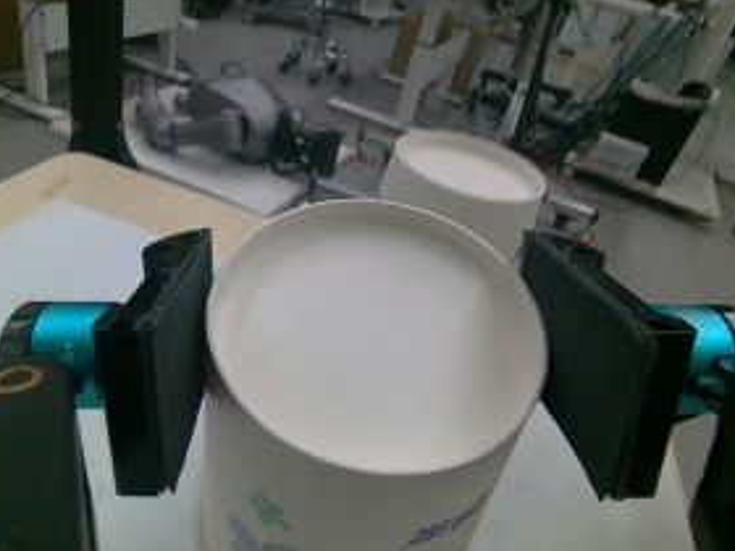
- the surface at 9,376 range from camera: 0.2 ft
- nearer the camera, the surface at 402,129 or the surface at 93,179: the surface at 93,179
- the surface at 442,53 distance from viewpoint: 8.5 ft
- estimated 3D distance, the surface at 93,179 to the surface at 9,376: 1.7 ft
